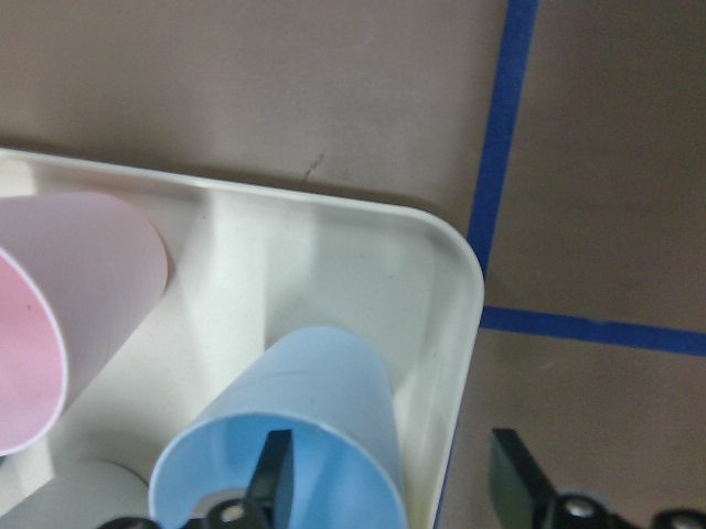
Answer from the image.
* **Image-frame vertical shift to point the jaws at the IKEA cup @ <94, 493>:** down
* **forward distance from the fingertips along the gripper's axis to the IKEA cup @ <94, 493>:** 6.7 centimetres
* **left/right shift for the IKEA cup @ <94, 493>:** left: 13.2 centimetres
